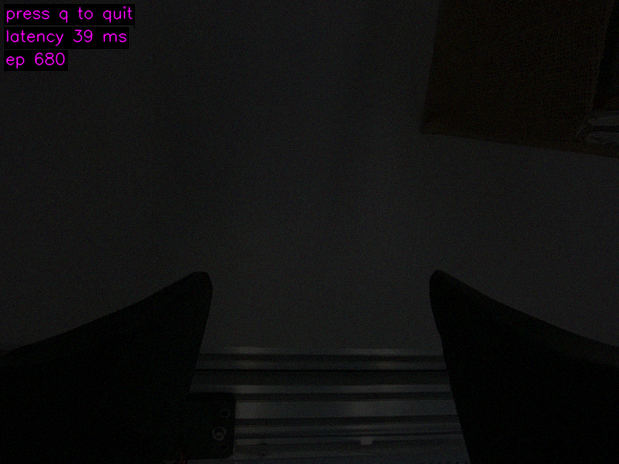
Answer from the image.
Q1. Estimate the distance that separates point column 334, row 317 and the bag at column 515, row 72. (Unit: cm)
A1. 24.3

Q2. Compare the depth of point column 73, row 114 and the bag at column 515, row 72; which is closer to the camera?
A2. bag at column 515, row 72

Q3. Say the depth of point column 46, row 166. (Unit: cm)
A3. 28.3

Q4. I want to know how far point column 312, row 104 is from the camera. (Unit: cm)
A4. 29.9

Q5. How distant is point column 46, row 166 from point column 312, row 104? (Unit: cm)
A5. 20.9

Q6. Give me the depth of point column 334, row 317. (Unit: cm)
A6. 35.6

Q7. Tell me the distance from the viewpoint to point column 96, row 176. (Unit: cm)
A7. 29.1

